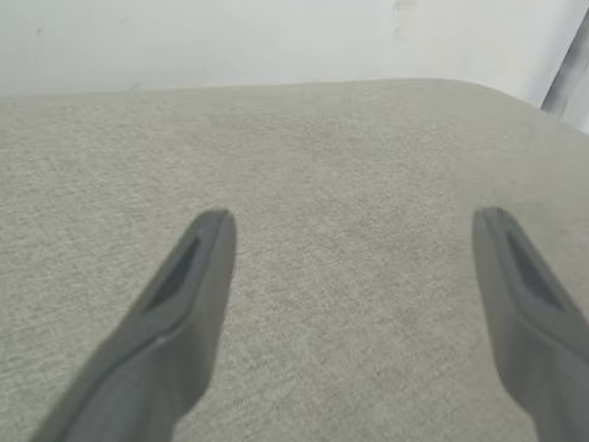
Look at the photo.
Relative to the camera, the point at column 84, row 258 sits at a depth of 228 mm.
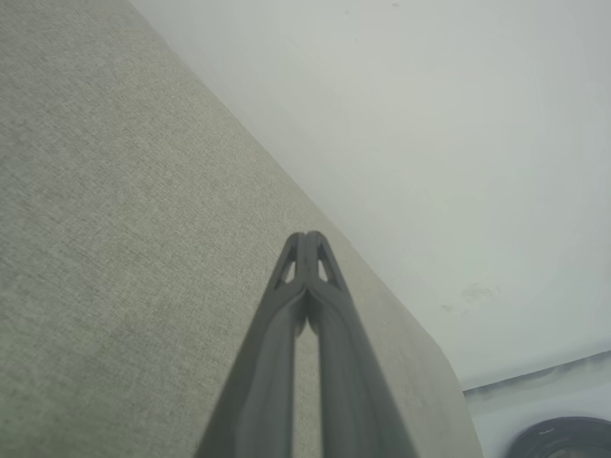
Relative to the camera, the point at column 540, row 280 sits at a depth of 780 mm.
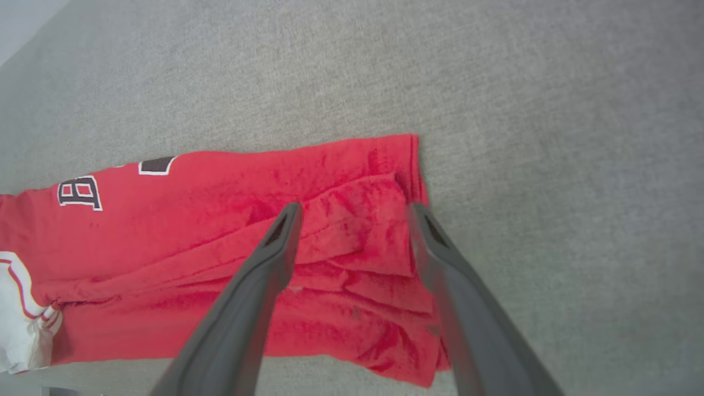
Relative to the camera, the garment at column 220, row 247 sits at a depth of 161 mm.
